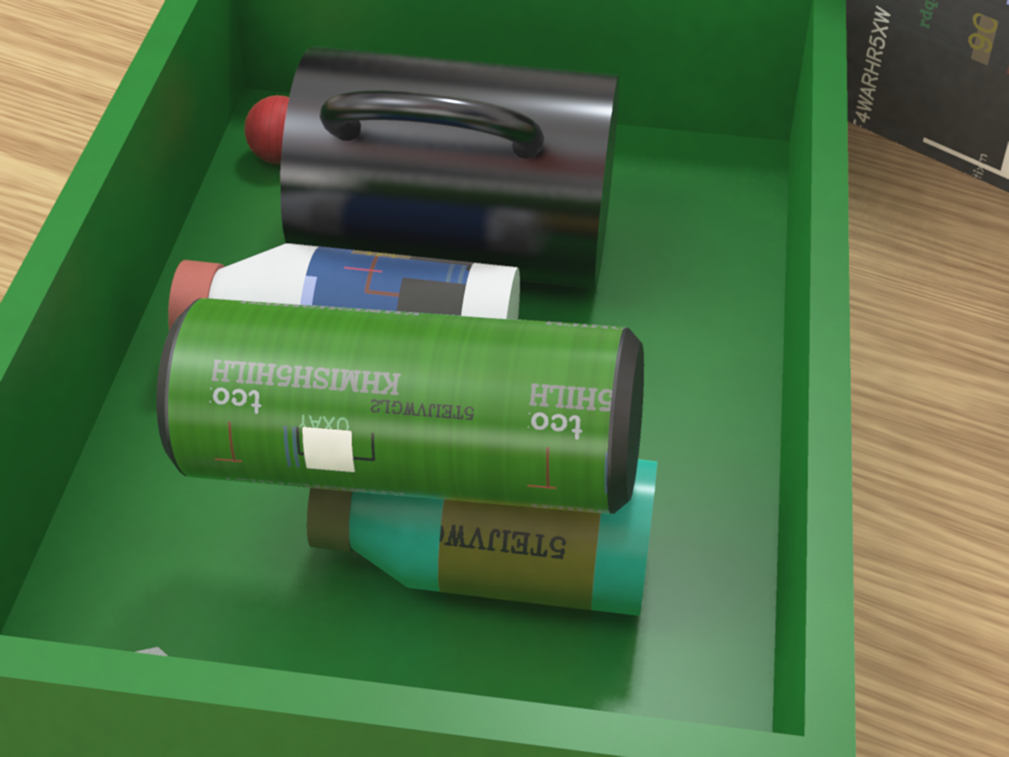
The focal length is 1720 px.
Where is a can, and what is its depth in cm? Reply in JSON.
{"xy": [404, 404], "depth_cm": 47.0}
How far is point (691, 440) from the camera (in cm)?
59.3
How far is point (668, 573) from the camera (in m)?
0.549
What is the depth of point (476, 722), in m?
0.418
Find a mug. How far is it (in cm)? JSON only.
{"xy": [449, 174], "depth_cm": 60.0}
